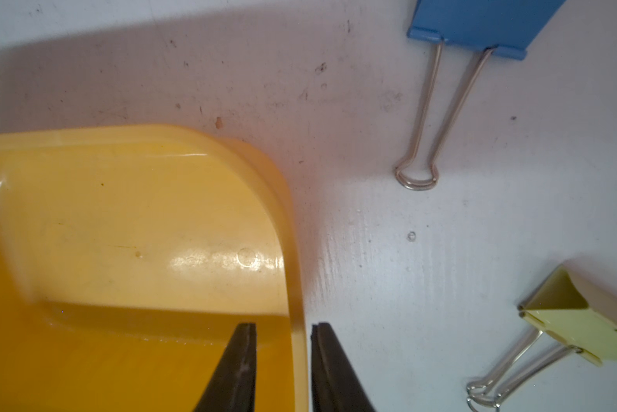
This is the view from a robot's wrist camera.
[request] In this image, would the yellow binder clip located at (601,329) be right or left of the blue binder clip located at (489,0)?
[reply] Right
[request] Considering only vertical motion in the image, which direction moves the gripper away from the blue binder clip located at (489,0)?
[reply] Down
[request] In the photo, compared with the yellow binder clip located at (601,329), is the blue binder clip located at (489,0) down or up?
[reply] Up
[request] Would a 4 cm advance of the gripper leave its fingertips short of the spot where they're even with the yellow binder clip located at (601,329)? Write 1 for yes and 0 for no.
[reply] 0
